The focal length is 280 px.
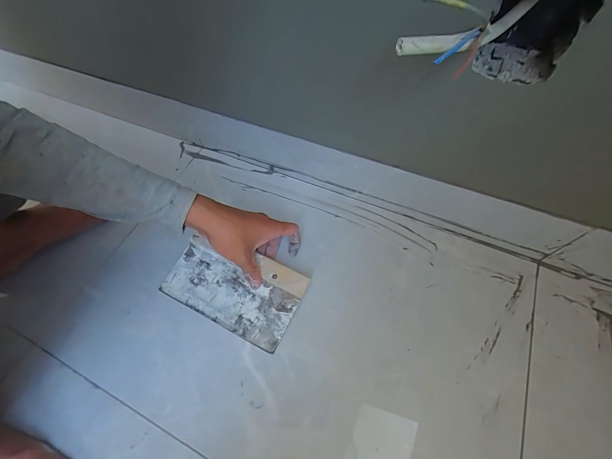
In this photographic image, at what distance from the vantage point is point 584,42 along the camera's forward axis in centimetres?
21.2

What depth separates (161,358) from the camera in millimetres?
377

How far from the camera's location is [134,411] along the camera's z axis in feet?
1.139

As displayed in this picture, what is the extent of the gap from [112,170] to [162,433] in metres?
0.306

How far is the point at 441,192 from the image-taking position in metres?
0.387

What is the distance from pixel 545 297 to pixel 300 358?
34.6cm

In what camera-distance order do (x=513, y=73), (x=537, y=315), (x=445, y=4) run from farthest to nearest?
(x=537, y=315) > (x=513, y=73) > (x=445, y=4)

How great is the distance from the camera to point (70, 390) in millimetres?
363

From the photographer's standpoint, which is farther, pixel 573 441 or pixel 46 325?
pixel 46 325

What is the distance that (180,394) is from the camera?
354 millimetres

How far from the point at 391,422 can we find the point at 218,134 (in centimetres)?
50.5

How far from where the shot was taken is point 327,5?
135 mm

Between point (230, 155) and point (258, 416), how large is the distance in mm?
431

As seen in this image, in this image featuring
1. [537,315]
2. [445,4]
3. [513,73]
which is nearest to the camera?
[445,4]

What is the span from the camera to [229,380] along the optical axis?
35.9 cm

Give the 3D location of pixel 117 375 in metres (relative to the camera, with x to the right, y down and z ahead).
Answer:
(-0.245, 0.190, 0.369)

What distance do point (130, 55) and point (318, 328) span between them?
20.06 inches

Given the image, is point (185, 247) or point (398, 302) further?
point (185, 247)

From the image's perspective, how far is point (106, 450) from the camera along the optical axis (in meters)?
0.330

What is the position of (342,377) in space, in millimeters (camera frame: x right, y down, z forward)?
(45, 184, 354)

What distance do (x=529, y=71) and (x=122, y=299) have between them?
1.816 ft

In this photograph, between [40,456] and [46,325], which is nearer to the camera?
[40,456]

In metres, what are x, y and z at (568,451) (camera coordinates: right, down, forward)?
(0.285, 0.241, 0.309)
